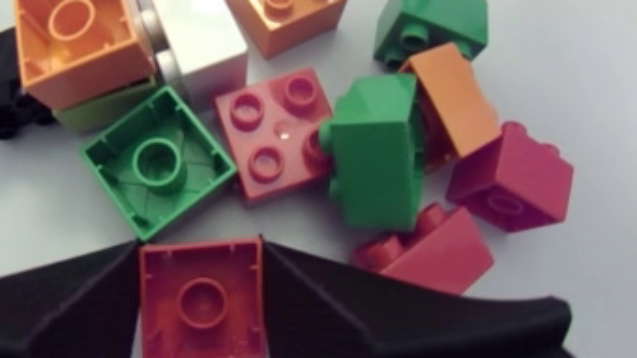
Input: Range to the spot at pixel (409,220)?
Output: 11.0 centimeters
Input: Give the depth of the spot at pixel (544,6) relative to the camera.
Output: 17.9 centimeters
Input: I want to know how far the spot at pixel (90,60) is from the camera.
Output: 8.4 centimeters
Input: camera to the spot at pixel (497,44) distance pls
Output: 16.5 centimeters
